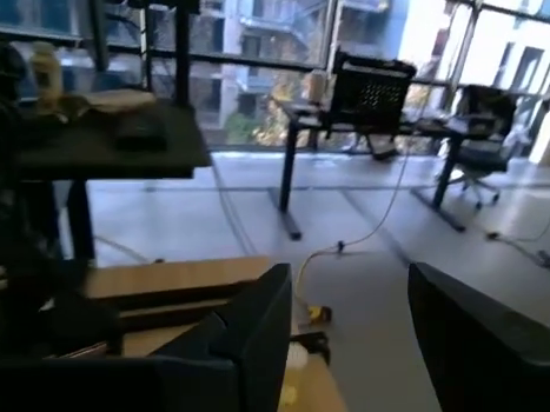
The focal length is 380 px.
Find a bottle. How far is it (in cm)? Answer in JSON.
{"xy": [45, 62], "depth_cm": 93.1}
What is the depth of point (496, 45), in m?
4.147
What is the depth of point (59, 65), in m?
0.963
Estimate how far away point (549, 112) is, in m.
4.402
